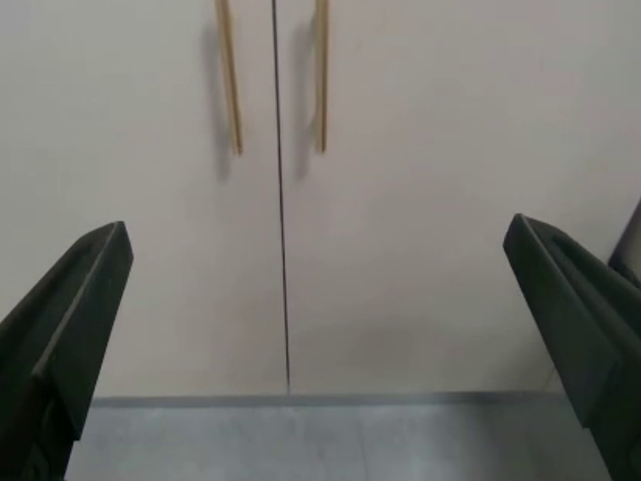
Query: The cabinet doors near [441, 206] and the spot at pixel [310, 310]: which one is nearer to the camera?
Result: Of the cabinet doors near [441, 206] and the spot at pixel [310, 310], the camera is closer to the cabinet doors near [441, 206].
Query: Out of the spot at pixel [546, 201] and the spot at pixel [512, 436], which one is the farther away?
Result: Looking at the spot at pixel [546, 201] and the spot at pixel [512, 436], the one further back is the spot at pixel [512, 436].
Query: The spot at pixel [274, 403] is less than 200 centimeters from camera, true? (Y/N)
Result: Y.
Query: Which one is closer to the lens, the spot at pixel [248, 50] or the spot at pixel [140, 374], in this image?
Result: Between the spot at pixel [248, 50] and the spot at pixel [140, 374], the one more in the foreground is the spot at pixel [248, 50].
Query: How much distance separates the camera from the spot at pixel [346, 231]?
Result: The range from the camera to the spot at pixel [346, 231] is 51.8 centimeters.
Query: In the actual world, the cabinet doors near [441, 206] is how far from the spot at pixel [274, 403]?
Result: Taking depth into account, the cabinet doors near [441, 206] and the spot at pixel [274, 403] are 45.9 centimeters apart.
